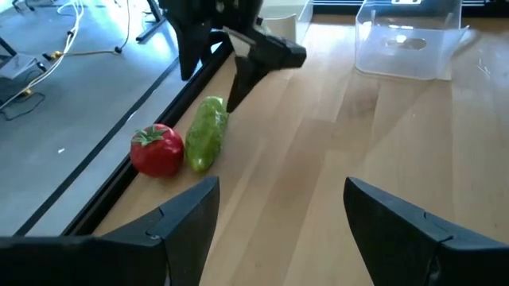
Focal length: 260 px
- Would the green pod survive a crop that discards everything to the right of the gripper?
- yes
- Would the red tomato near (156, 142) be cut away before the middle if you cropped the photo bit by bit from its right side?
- no
